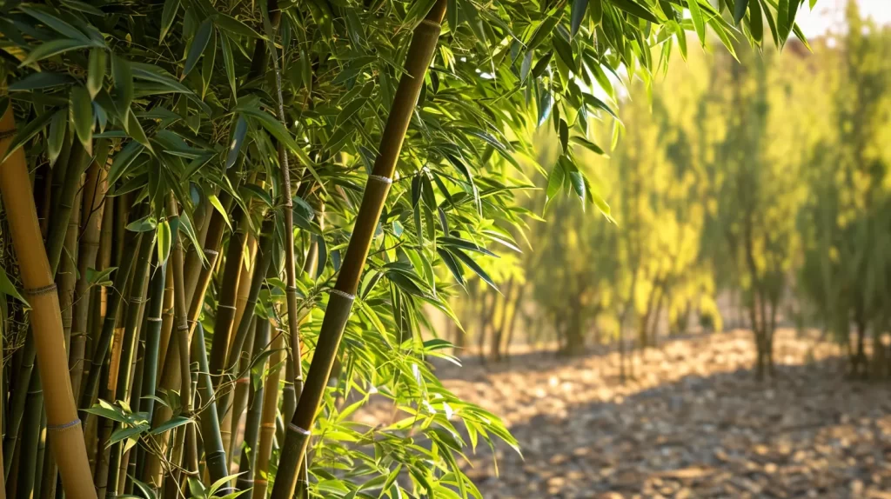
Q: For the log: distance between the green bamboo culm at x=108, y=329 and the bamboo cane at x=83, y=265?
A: Approximately 13cm.
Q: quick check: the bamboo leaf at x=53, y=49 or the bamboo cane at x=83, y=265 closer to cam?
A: That would be the bamboo leaf.
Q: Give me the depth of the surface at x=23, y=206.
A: Maybe 180cm.
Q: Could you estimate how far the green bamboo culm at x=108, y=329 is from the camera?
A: Looks like 210cm.
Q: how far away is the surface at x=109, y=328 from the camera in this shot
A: Close to 210cm.
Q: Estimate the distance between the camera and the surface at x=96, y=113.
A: About 157cm from the camera.
